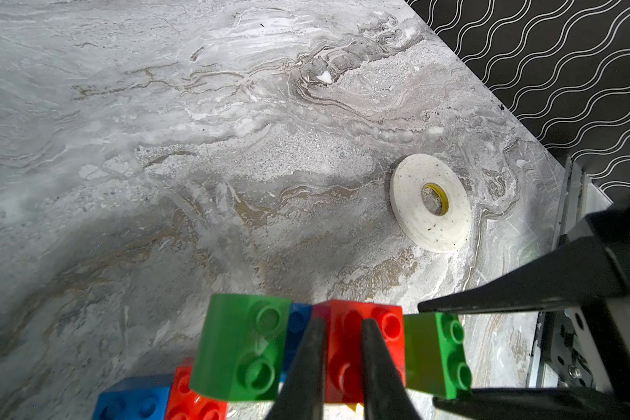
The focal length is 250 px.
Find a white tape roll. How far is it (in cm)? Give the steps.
Location: (438, 233)
Opposite edges: (420, 153), (439, 252)
Size in the image = sqrt((439 - 420)^2 + (252 - 153)^2) = 101 px
True size ≈ 12.0 cm
Depth = focal length * true size / size in the image = 250 * 12.0 / 101 = 29.7 cm
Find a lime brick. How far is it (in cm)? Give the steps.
Location: (237, 367)
Opposite edges: (199, 342), (283, 353)
Size in the image = sqrt((283 - 199)^2 + (353 - 342)^2) = 85 px
True size ≈ 3.2 cm
Depth = focal length * true size / size in the image = 250 * 3.2 / 85 = 9.4 cm
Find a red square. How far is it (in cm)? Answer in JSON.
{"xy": [342, 313], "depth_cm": 9.6}
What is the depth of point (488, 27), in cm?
48.1
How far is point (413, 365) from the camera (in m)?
0.12
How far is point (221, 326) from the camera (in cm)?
9.4
